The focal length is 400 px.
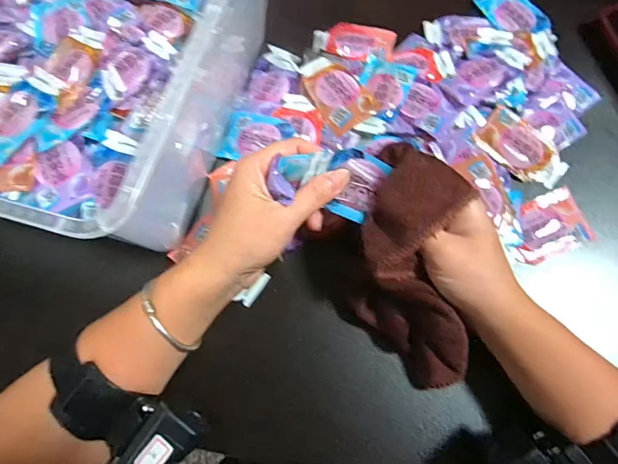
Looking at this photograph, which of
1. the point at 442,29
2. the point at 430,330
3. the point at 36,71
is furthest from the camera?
the point at 442,29

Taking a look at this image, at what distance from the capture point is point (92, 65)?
32.2cm

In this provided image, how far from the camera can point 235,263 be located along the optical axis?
25.7 cm

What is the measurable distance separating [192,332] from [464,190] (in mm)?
206

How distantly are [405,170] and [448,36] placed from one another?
22.0 centimetres

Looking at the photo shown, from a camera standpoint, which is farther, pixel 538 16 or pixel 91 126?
pixel 538 16

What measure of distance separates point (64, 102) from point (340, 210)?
22.7 cm

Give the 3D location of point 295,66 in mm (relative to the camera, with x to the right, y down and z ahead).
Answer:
(-13, -159, 385)

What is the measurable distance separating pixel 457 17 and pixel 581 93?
0.465ft

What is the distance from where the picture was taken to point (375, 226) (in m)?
0.272

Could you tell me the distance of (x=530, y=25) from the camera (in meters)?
0.407

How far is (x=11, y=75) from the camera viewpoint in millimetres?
322

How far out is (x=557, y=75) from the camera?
0.387 m

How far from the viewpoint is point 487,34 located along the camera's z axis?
1.268ft

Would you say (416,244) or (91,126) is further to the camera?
(91,126)

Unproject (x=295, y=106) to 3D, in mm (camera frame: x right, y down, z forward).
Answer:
(-13, -113, 362)

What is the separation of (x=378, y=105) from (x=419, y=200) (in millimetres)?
134

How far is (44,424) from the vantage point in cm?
24.1

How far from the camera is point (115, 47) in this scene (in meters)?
0.330

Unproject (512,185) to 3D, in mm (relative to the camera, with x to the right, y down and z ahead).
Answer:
(176, -41, 352)

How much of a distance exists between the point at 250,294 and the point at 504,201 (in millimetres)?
222

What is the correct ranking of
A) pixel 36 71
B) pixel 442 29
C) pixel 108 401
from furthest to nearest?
pixel 442 29 > pixel 36 71 > pixel 108 401

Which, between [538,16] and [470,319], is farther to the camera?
[538,16]
